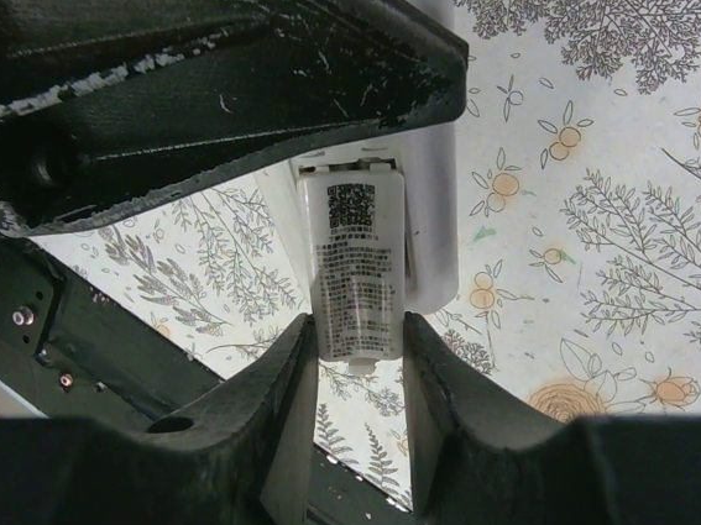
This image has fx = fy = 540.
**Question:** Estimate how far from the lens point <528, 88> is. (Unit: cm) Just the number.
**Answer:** 25.1

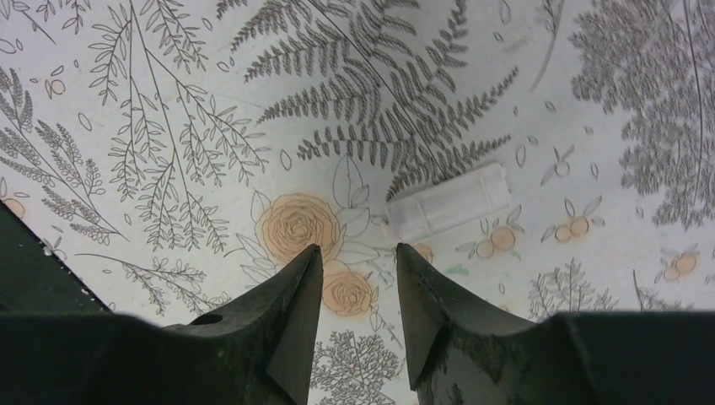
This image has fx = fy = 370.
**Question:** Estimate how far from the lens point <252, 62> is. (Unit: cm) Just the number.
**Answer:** 15.1

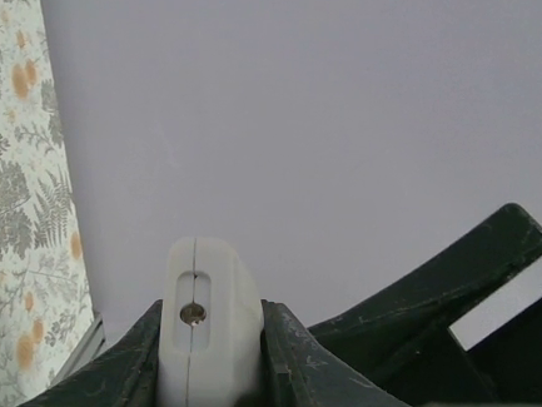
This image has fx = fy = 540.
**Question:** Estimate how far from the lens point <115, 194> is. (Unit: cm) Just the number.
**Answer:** 78.1

